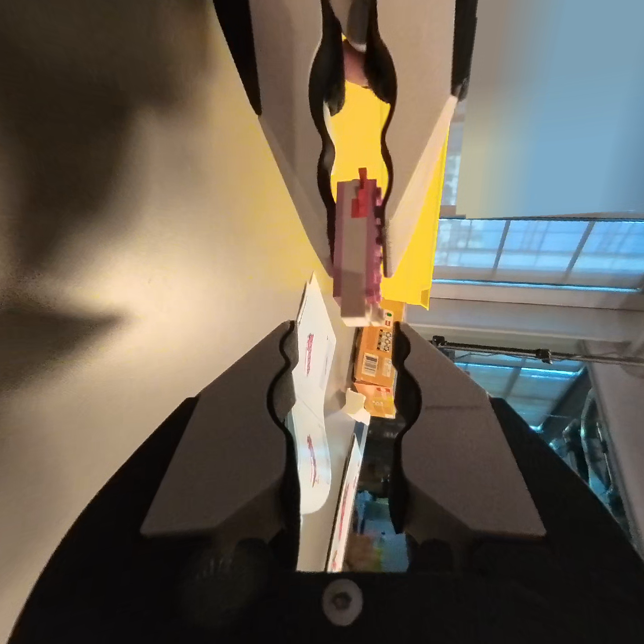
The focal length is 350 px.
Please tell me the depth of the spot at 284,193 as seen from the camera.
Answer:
251 millimetres
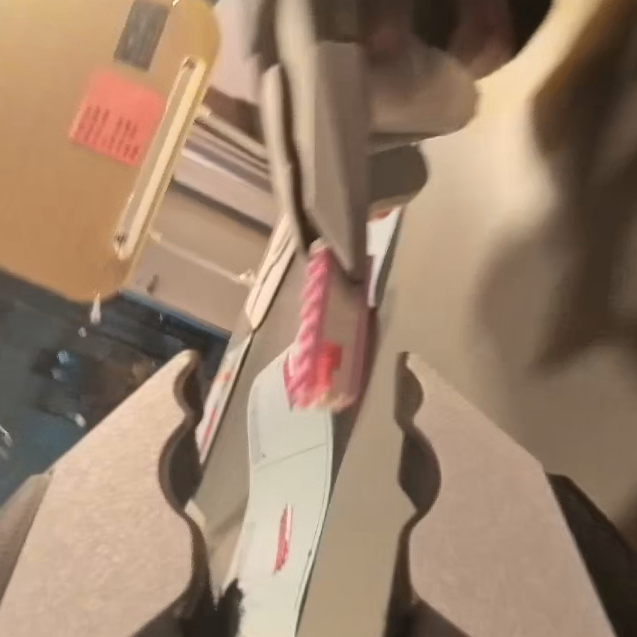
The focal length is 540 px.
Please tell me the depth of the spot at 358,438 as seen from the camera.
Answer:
252 millimetres
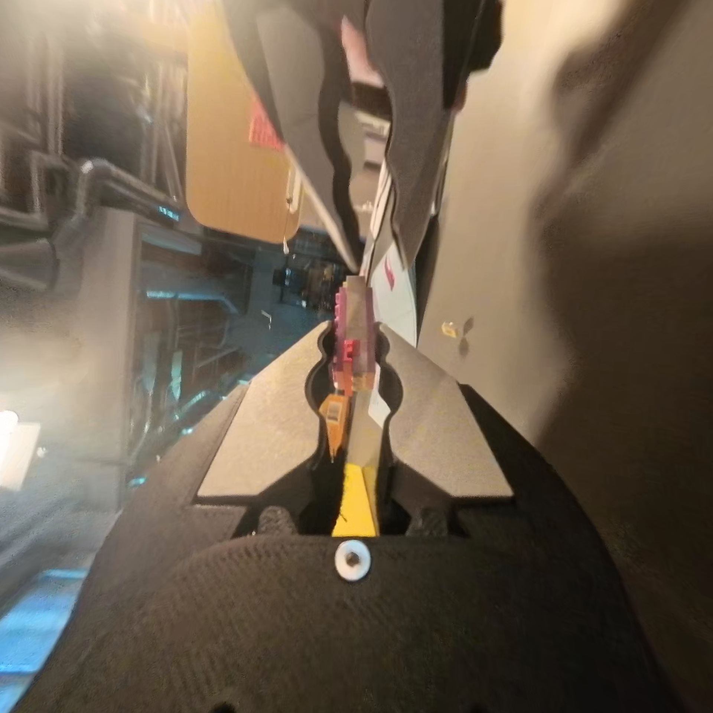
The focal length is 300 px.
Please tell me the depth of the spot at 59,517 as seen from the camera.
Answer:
2596 millimetres
